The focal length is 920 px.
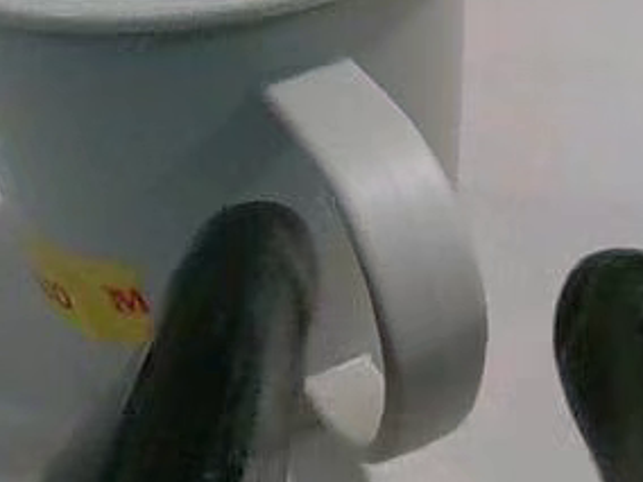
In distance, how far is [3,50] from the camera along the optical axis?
0.386ft

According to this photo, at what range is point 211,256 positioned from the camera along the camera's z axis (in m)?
0.089

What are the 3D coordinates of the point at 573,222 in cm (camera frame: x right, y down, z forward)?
(5.2, -0.4, 18.9)

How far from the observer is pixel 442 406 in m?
0.108

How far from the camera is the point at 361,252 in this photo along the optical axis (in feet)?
0.328

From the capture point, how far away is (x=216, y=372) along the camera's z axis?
0.230 ft

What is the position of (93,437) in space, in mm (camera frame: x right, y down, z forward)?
(-16, 14, 67)

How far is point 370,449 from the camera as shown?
0.392ft

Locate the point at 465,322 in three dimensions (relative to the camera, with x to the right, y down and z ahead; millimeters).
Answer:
(16, 9, 103)

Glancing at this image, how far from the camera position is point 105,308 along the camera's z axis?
147mm

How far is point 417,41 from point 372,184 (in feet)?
0.110

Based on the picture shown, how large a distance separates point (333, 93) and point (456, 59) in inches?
1.70

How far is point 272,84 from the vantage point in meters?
0.112

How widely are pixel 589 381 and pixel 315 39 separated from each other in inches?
2.04

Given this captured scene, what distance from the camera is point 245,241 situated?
0.093 m
